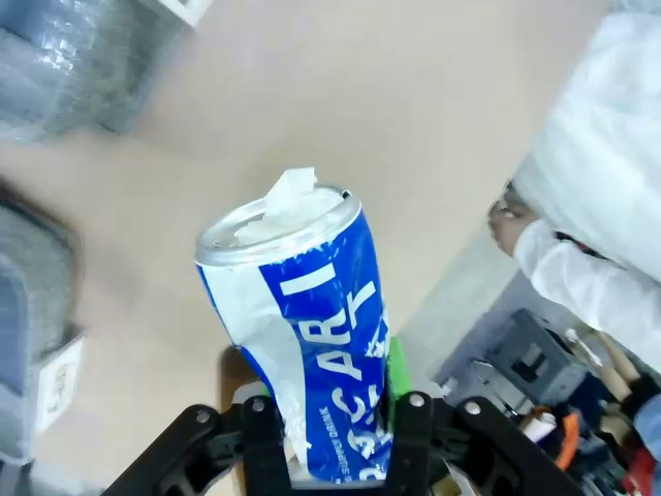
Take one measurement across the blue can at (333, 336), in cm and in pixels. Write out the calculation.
Real size ≈ 4.4 cm
Opposite edges: (243, 353), (387, 326)
Size in the image = √((387 - 243)² + (353 - 326)²) = 147 px
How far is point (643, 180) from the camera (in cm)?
28.9
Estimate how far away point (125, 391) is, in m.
0.34
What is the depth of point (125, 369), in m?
0.33
